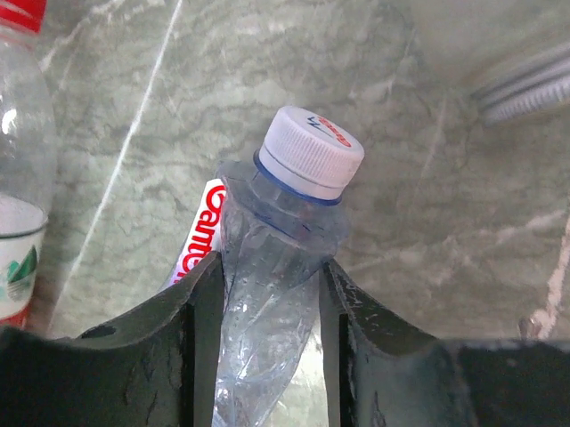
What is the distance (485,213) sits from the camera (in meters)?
0.142

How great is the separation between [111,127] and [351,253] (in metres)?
0.127

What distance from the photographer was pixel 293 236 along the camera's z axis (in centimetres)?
13.0

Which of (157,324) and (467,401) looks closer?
(467,401)

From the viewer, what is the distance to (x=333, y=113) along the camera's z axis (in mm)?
154

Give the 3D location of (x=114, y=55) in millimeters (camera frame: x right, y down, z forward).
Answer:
(-79, -74, 179)

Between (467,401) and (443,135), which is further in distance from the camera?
(443,135)

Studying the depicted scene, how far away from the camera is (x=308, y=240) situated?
131 millimetres

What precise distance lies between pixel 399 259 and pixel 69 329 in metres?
0.175

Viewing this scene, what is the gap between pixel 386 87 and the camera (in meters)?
0.147

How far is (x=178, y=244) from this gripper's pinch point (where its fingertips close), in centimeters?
5.6

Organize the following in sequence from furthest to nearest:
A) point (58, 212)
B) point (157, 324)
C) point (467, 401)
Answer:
point (58, 212), point (157, 324), point (467, 401)

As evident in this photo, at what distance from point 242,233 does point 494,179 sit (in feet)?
0.310

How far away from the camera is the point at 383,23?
0.145 meters

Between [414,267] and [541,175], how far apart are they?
56mm

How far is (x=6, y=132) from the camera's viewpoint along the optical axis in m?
0.167

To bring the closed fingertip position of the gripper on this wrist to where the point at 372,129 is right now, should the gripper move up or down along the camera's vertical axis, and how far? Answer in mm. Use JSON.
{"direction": "up", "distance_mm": 51}

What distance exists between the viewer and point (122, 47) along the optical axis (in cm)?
17.8

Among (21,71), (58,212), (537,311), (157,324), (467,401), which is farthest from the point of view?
(58,212)

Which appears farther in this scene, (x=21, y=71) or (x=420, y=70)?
(x=21, y=71)

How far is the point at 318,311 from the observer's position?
0.480ft

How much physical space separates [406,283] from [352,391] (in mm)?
91

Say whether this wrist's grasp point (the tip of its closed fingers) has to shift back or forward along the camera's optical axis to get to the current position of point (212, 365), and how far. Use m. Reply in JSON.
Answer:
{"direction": "back", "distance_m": 0.038}

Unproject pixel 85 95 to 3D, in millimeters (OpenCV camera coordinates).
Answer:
(-96, -57, 186)

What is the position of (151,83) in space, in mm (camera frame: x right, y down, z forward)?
(-61, -59, 176)

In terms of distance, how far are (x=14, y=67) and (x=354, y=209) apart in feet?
0.511

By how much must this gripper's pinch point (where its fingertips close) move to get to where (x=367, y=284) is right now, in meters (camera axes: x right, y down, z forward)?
(0.038, 0.011, 0.009)
